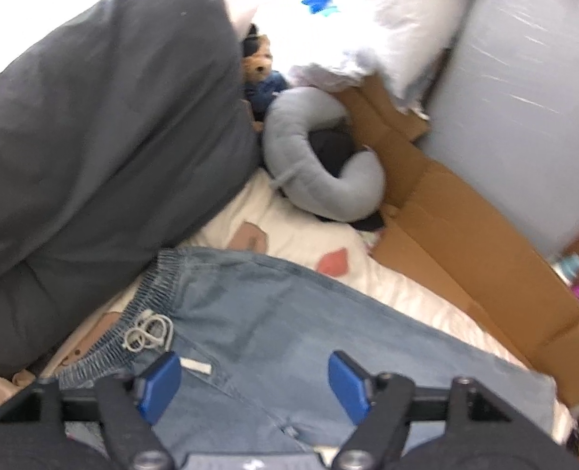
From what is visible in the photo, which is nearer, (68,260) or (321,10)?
(68,260)

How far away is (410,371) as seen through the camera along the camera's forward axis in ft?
1.865

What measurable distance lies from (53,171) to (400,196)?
0.750 meters

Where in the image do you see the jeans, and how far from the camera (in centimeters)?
(304,320), 57.1 centimeters

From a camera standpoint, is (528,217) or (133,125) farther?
(528,217)

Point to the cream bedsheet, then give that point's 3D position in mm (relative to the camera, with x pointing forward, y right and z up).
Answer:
(295, 236), at (636, 10, -3)

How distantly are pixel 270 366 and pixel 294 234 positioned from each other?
240 mm

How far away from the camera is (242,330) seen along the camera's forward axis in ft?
1.732

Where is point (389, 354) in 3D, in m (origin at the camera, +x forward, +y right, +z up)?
(0.578, 0.181, -0.208)

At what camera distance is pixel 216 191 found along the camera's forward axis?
1.926 ft

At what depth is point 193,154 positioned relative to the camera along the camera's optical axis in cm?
52.5

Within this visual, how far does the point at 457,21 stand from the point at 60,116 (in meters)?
0.690

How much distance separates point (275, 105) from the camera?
24.54 inches

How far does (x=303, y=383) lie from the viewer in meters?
0.514

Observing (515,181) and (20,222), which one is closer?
(20,222)

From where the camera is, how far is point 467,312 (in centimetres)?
71.6

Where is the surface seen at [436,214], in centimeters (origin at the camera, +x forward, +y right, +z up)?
(81.3, 36.3, 5.5)

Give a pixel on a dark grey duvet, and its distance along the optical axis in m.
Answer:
(68,156), 0.359 m

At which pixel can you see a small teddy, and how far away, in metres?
[259, 67], 0.588 metres

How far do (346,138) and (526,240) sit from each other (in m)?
0.461

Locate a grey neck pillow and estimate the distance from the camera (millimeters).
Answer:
(317,165), 626 millimeters

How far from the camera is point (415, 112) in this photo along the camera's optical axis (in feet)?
2.344
